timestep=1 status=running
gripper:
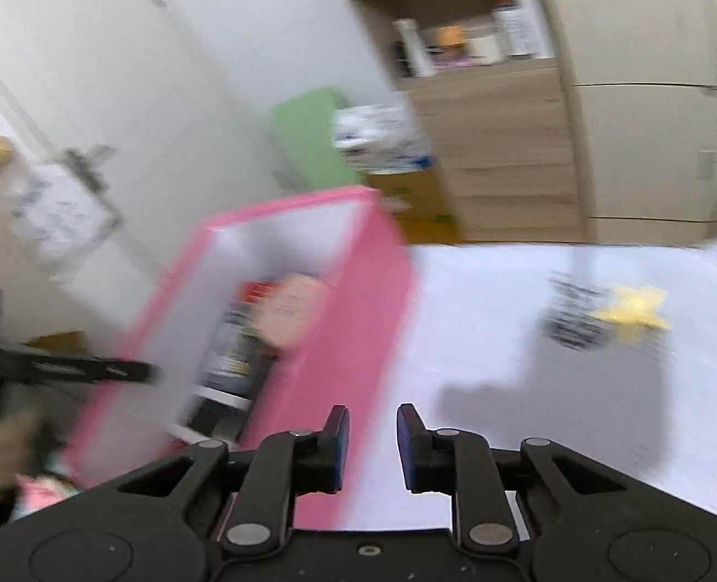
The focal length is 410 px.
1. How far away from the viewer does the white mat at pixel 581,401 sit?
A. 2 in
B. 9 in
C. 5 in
B
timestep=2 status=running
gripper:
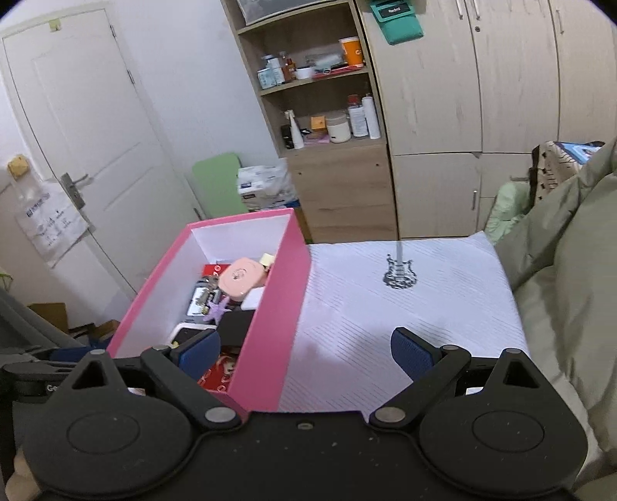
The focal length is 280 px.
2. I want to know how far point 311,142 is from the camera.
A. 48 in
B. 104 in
A
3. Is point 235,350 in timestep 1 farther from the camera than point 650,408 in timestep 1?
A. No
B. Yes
B
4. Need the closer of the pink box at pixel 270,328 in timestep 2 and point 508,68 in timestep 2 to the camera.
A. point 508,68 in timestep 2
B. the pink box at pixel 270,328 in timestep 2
B
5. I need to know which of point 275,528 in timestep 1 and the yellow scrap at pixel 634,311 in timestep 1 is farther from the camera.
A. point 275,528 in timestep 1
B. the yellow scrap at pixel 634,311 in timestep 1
B
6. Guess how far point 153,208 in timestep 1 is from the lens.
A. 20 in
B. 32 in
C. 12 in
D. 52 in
D
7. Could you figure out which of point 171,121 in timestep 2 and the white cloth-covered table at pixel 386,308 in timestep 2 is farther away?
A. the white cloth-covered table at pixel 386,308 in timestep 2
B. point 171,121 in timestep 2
B
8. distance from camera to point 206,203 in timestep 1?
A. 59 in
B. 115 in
A
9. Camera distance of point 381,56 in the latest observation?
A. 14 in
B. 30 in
B
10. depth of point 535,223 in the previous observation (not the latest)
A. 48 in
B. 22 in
A
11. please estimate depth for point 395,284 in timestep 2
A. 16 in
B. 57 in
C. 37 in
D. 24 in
A
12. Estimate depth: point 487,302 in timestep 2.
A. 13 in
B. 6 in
A
